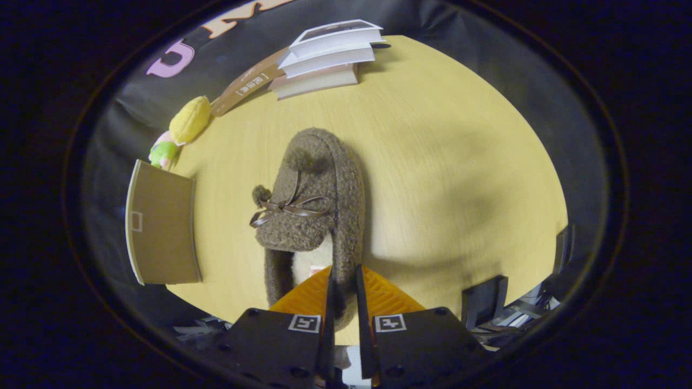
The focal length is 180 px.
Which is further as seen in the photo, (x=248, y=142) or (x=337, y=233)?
(x=248, y=142)

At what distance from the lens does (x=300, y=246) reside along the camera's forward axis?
0.131m

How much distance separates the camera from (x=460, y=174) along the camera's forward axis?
17.8 centimetres

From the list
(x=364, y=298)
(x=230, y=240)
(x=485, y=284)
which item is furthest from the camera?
(x=230, y=240)

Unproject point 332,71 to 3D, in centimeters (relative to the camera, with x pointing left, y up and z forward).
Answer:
(2.9, 25.1, 21.8)

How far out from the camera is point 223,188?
0.872 ft

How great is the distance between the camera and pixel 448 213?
0.560 ft

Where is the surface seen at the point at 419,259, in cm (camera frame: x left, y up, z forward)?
(-7.2, -6.9, 16.5)

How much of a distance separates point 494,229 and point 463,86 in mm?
304

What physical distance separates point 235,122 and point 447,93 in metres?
0.444

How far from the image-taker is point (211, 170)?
0.293m

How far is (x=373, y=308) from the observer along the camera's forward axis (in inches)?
3.17

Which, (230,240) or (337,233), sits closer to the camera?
(337,233)

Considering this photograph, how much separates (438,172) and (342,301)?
0.583 ft

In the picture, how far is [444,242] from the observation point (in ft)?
0.538

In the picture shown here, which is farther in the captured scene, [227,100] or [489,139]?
[227,100]

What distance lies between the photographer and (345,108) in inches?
9.23

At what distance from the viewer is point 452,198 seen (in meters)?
0.174

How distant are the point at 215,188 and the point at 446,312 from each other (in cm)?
38.7

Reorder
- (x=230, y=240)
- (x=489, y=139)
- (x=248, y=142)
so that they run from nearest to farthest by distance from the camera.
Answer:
(x=489, y=139) → (x=230, y=240) → (x=248, y=142)

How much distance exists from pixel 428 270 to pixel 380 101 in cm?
26.6

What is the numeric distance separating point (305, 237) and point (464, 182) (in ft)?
0.599

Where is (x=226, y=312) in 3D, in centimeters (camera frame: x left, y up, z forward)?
(24.8, -25.4, 21.7)
